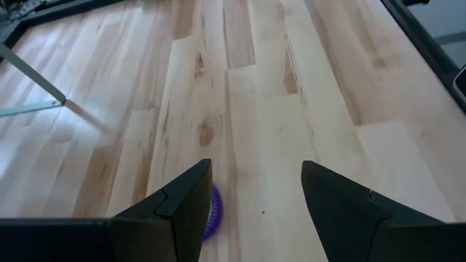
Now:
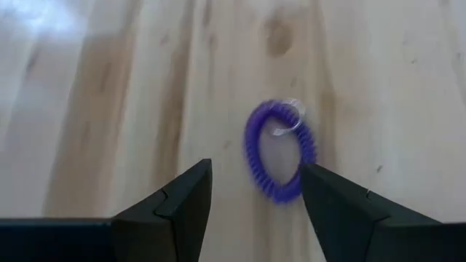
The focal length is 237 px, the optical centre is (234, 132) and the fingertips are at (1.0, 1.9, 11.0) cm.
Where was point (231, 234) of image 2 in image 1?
out of view
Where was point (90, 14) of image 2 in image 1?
[98, 135]
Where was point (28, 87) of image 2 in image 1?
[57, 185]
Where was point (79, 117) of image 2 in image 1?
[83, 201]
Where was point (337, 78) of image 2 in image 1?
[239, 157]
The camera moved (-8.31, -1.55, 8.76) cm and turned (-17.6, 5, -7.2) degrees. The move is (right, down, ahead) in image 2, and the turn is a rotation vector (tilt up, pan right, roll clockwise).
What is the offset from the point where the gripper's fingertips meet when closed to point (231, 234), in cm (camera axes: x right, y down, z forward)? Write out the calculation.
Match in image 1: out of view, so can't triangulate
Estimated depth ≈ 13.6 cm
Right of the camera = (x − centre x) × depth / focal length = (231 − 234) × 13.6 / 237 = -0.2 cm
Down from the camera = (y − centre y) × depth / focal length = (234 − 132) × 13.6 / 237 = 5.9 cm
From the fingertips = (right, down, depth) − fingertips = (-0.2, 5.9, 13.6) − (1.0, 1.9, 11.0) = (-1.2, 4.0, 2.6) cm
Between the fingers? no
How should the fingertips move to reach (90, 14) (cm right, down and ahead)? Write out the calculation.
Match in image 1: (98, 135)
Lens distortion: small
With the camera's turn undone = (98, 135) rotated by (17.6, -5, 7.2) degrees = (65, 37)
Shift in x = 65 − 90 = -25 px
Pixels from centre = 65 − 234 = -169 px
Depth = (focal length × move right − pixels from centre × move ahead) / shift = (237 × (-8.31) − (-169) × 8.76) / (-25) = (-1969.47 − (-1480.44)) / (-25) = -489.03 / (-25) = 19.6 cm
Right of the camera ≈ -12.1 cm
Down from the camera ≈ -9.9 cm
From the fingertips = (right, down, depth) − fingertips = (-12.1, -9.9, 19.6) − (1.0, 1.9, 11.0) = (-13.1, -11.8, 8.6) cm
Between the fingers? no
